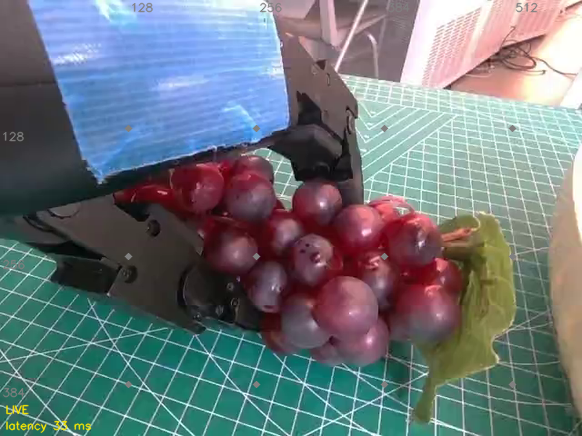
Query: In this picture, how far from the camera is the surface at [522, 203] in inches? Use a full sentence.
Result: The image puts the surface at [522, 203] at a depth of 8.2 in.
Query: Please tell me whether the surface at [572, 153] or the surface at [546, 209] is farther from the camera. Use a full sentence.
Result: Depth comparison of the surface at [572, 153] and the surface at [546, 209]: the farther is the surface at [572, 153].
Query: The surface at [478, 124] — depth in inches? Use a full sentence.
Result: Looking through the camera, the surface at [478, 124] is about 10.8 in away.
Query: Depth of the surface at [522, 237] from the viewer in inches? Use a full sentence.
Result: From the lens, the surface at [522, 237] is about 7.4 in away.
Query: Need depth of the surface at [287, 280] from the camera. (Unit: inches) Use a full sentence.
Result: Seen from the camera, the surface at [287, 280] lies at a depth of 5.0 in.
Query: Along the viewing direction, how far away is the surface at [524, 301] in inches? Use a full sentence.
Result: The estimated depth of the surface at [524, 301] from the camera is 6.4 in.
